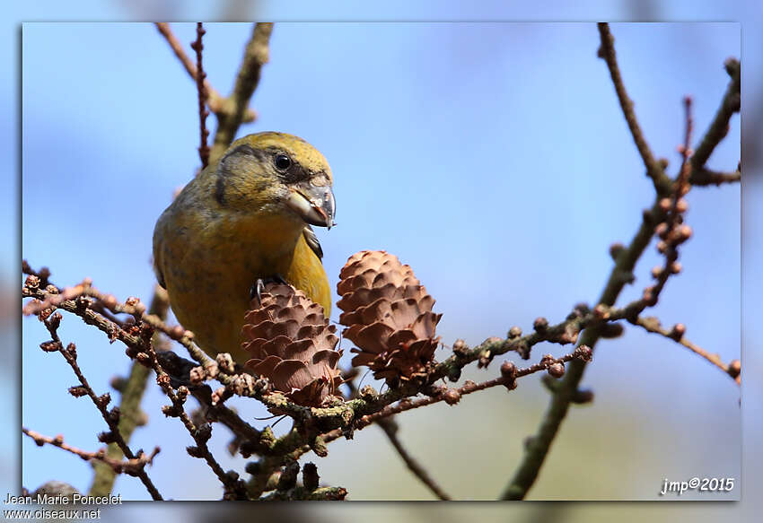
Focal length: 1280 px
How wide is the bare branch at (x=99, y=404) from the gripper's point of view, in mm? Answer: 3 mm.
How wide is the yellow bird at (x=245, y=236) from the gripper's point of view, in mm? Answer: 50 mm.
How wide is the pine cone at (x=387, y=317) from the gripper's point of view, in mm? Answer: 21 mm.
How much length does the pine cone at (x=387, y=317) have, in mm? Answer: 30 mm.
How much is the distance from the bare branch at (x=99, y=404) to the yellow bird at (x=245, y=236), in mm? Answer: 87 mm.
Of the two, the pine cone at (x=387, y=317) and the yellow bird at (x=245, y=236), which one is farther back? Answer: The yellow bird.
